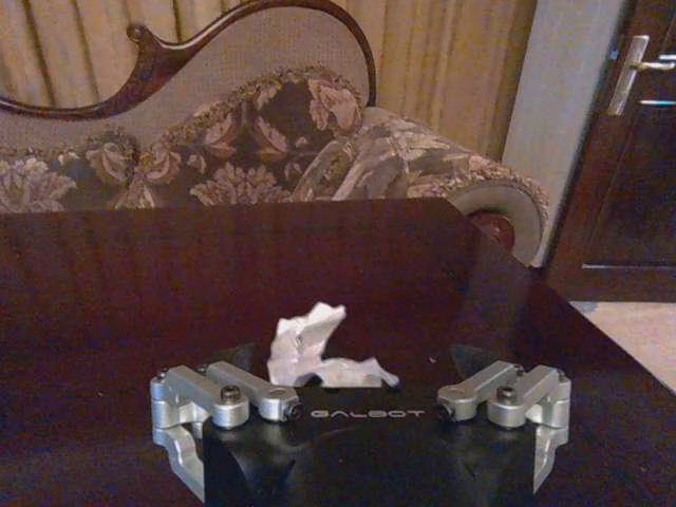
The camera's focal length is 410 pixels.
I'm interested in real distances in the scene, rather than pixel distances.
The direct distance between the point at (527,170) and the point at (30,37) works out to 2.165 meters.
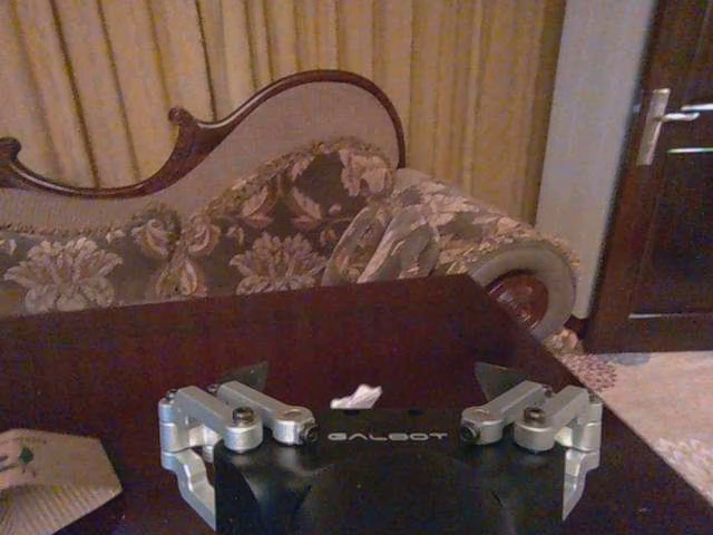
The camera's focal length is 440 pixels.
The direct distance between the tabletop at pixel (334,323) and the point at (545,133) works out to 2.294 meters.
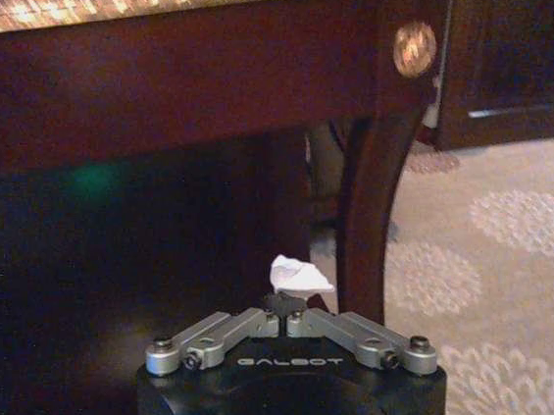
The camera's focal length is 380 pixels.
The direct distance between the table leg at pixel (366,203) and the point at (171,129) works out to 0.261 meters.
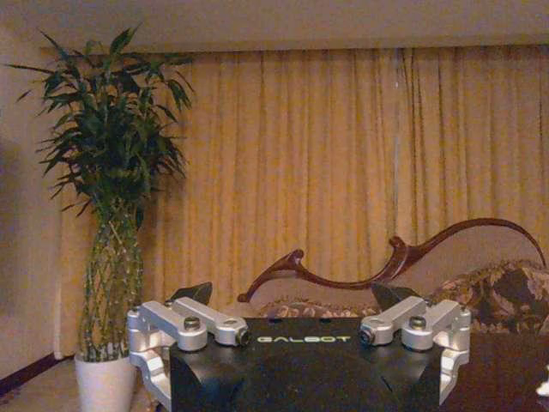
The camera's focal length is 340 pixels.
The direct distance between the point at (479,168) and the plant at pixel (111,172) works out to 2.436 meters.
